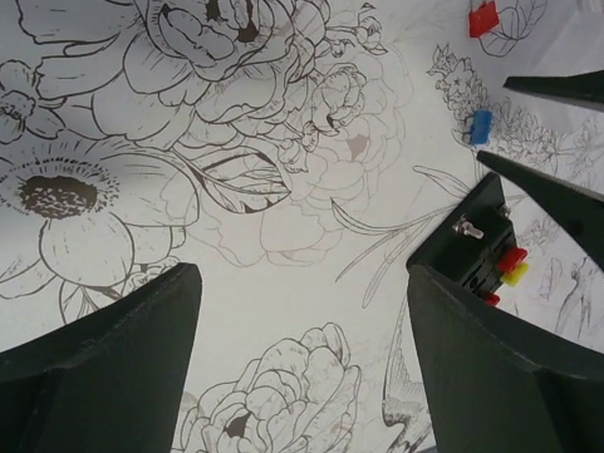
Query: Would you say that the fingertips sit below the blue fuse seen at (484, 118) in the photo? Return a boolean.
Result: True
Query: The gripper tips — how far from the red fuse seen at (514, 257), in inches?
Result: 8.3 in
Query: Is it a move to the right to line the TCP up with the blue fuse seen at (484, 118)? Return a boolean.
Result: True
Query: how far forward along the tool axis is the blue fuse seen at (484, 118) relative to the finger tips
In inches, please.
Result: 5.4 in
